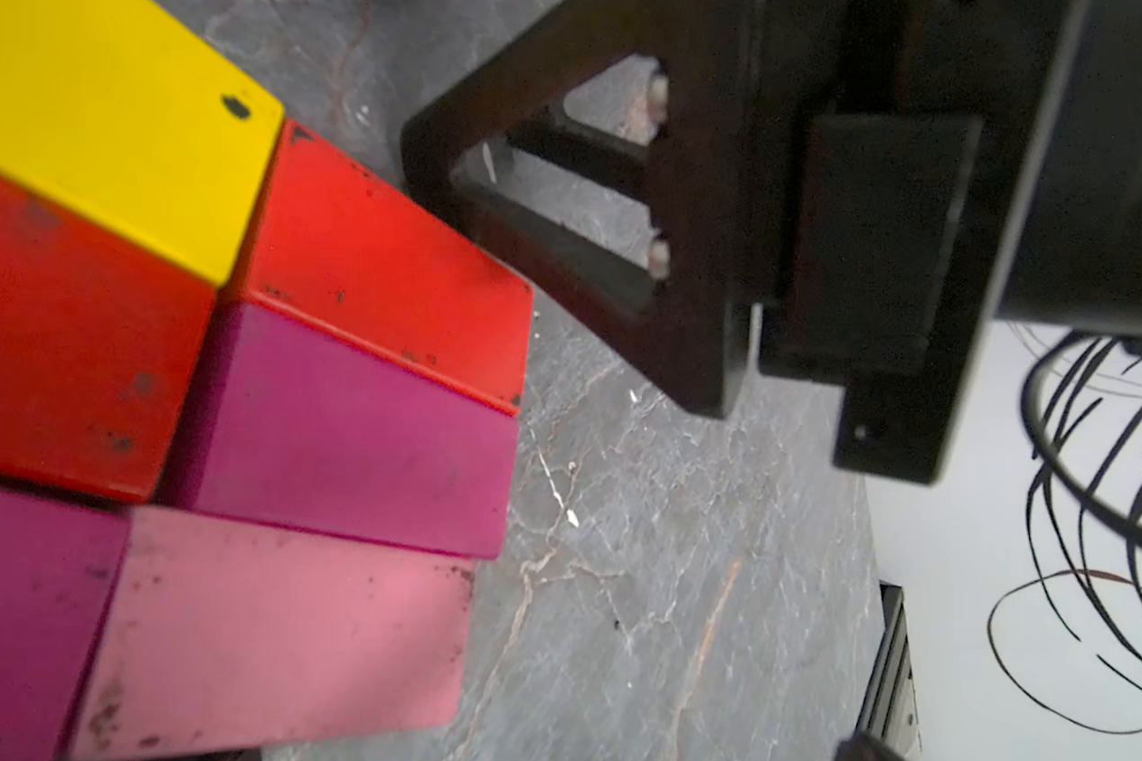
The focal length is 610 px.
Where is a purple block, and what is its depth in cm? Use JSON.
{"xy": [322, 442], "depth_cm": 9.5}
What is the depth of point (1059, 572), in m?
0.438
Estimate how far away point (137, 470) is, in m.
0.076
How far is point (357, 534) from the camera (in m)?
0.099
